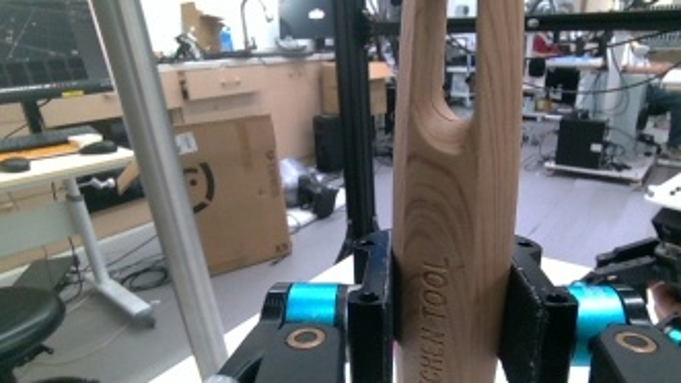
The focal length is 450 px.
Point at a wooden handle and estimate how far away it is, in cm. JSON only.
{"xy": [457, 155], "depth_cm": 8.2}
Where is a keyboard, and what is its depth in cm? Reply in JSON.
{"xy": [54, 136], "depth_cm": 151.9}
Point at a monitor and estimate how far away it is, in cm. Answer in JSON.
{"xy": [33, 58], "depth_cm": 144.5}
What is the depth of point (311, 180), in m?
2.572
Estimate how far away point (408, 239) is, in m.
0.092
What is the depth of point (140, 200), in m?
2.467
